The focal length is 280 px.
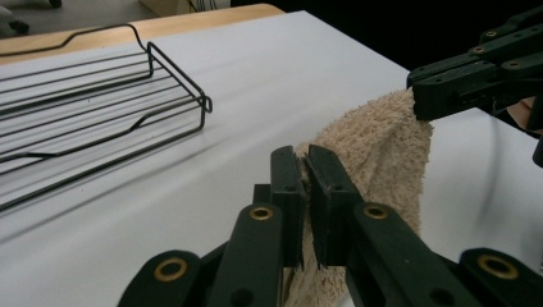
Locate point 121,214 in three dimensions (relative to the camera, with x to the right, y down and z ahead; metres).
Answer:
(-0.114, 0.046, 0.209)

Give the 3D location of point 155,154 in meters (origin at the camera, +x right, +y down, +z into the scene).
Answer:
(-0.106, 0.000, 0.254)

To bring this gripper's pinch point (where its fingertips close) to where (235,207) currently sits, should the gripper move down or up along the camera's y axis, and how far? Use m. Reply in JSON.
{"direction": "down", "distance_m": 0.038}

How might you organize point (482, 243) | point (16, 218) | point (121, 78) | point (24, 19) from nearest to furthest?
1. point (16, 218)
2. point (482, 243)
3. point (121, 78)
4. point (24, 19)

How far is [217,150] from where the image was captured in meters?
0.27

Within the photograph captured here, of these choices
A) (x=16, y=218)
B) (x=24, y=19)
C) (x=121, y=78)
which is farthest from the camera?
(x=24, y=19)

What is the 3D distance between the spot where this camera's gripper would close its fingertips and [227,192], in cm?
13.8

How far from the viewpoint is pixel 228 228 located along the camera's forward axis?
0.715 feet

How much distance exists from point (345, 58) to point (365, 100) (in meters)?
0.12

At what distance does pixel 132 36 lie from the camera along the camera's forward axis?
41.7cm

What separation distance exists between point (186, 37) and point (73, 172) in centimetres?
26.7

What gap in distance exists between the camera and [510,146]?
0.37 m

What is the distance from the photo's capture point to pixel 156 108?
11.67 inches

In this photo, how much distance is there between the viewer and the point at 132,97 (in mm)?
299

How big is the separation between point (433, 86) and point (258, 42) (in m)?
0.35

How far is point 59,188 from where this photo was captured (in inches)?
8.39

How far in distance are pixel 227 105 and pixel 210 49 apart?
5.15 inches

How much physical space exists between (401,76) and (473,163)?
0.19 meters

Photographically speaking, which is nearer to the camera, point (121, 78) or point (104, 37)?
point (121, 78)

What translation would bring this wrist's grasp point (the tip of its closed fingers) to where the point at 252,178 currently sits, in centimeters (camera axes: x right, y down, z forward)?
(-2.7, 1.5, 14.2)

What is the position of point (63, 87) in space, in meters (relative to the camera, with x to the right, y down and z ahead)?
(-0.219, -0.070, 0.290)

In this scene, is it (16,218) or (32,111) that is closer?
(16,218)

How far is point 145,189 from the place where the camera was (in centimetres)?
22.7

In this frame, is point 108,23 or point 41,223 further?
point 108,23

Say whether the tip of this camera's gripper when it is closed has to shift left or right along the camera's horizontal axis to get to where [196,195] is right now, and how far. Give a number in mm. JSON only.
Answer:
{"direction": "left", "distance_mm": 73}

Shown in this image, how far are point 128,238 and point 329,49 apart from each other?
1.388 ft

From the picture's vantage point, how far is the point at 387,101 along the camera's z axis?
0.490 feet
